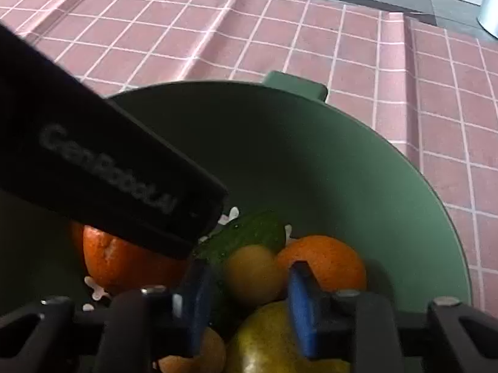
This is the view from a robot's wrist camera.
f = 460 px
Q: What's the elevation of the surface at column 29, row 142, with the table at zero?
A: about 16.9 cm
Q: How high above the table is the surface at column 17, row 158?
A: about 16.8 cm
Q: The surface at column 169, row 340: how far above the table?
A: about 12.1 cm
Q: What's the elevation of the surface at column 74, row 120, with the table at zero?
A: about 16.9 cm
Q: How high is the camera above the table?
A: about 21.3 cm
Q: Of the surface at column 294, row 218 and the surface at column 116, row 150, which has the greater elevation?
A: the surface at column 116, row 150
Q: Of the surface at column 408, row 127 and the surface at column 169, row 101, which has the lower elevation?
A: the surface at column 408, row 127
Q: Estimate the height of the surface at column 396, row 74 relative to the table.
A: about 0.0 cm
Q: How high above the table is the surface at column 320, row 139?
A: about 6.5 cm
